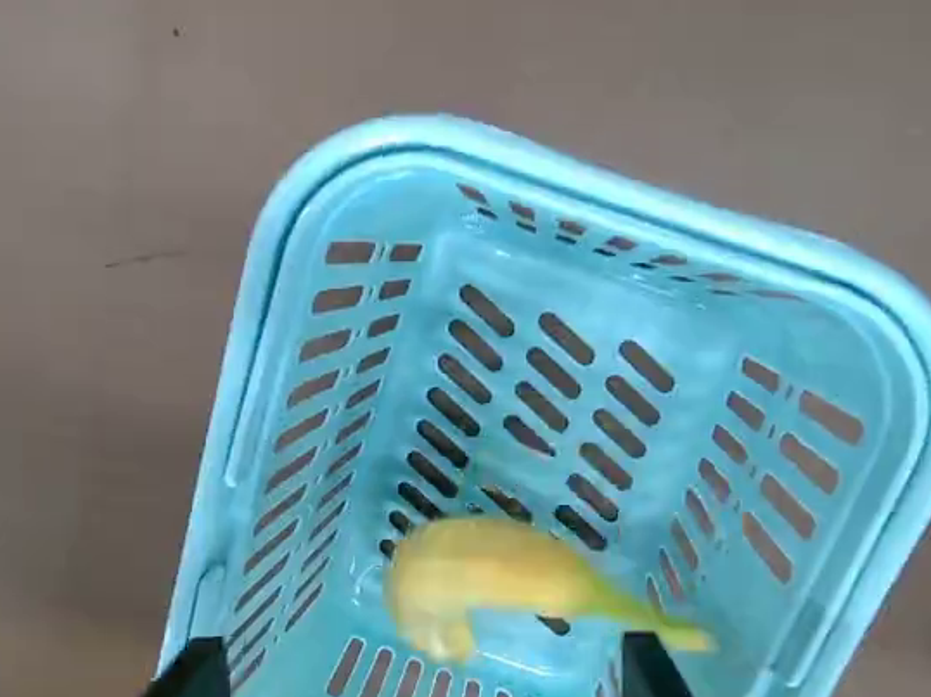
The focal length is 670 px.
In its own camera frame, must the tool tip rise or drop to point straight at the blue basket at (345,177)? To point right at the blue basket at (345,177), the image-frame shift for the gripper is up.
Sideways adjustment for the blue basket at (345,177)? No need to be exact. Measured left/right from the fingertips, the blue basket at (345,177) sits 25 mm to the left.
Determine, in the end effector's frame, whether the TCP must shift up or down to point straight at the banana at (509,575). For pointing at the banana at (509,575), the required vertical shift in the gripper frame is down.
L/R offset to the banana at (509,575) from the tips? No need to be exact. The left/right gap between the gripper fingers and the banana at (509,575) measures 26 mm to the right.
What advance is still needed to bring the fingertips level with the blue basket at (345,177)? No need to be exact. Along the tool axis, the blue basket at (345,177) sits beyond the tool tip by 39 mm.
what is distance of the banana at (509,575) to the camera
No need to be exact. The depth of the banana at (509,575) is 283 mm.
